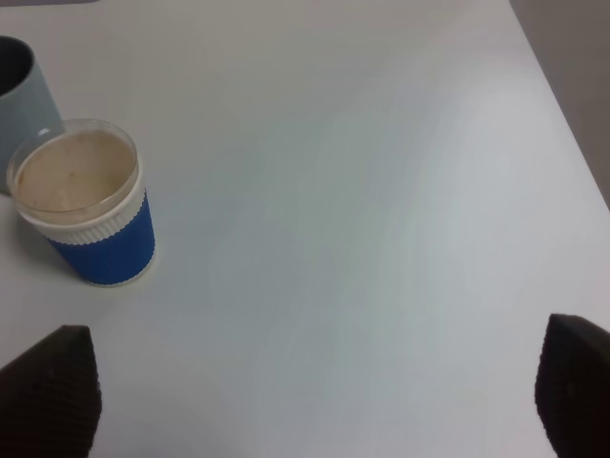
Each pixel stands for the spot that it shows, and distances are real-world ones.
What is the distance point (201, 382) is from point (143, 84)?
0.991 ft

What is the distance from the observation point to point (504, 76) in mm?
552

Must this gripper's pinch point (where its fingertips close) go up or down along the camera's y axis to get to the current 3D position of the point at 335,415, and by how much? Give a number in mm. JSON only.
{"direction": "down", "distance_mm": 81}

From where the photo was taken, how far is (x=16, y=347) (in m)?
0.379

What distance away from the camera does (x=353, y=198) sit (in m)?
0.458

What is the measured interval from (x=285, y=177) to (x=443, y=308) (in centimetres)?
16.5

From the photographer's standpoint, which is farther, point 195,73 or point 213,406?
point 195,73

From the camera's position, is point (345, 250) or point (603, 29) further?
point (603, 29)

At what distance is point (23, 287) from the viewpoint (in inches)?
15.96

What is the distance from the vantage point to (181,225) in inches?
17.30

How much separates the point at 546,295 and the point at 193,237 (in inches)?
10.14

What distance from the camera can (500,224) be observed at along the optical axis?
0.444m

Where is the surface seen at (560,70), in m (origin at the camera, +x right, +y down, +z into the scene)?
(0.346, -0.218, 0.778)

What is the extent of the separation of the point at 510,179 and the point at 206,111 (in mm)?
268

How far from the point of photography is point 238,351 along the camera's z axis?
377 millimetres

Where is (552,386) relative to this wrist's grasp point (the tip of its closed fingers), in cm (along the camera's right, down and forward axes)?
(4.5, 0.0, -0.5)

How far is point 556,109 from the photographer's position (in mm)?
525

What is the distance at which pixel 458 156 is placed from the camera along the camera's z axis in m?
0.488

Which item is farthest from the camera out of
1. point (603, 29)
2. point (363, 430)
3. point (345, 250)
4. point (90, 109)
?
point (603, 29)

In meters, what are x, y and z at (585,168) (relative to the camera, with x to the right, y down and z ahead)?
(0.234, -0.053, 0.481)

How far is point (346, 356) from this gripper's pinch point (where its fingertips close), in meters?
0.262

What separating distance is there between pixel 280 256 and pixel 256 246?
2.0cm

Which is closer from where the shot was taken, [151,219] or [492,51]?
[151,219]

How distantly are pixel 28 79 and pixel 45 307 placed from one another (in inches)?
6.03

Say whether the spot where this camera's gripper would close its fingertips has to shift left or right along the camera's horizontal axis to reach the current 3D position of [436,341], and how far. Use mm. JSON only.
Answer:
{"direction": "right", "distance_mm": 84}

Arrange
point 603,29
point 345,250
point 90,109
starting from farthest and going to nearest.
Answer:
point 603,29 → point 90,109 → point 345,250

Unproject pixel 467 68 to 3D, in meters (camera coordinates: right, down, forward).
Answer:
(0.159, -0.159, 0.559)
